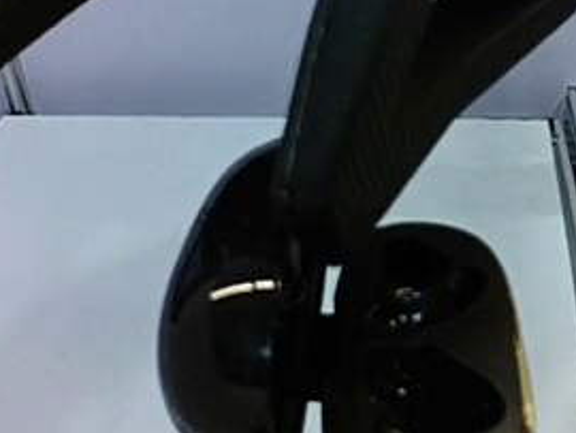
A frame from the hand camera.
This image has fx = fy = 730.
Q1. distance from the surface at <54, 54> to the surface at <150, 212>? Use cm. Round it.
A1. 33 centimetres.

Q2. Which has the lower depth value, the surface at <412, 338> or the surface at <417, 193>?
A2. The surface at <412, 338>.

Q3. How far away from the viewer does the surface at <506, 41> sit? Use cm. Round it.
A3. 10 centimetres.

Q4. Is the distance from the camera to the surface at <150, 212> smaller than the distance from the camera to the surface at <54, 54>? Yes or no?
A4. Yes.

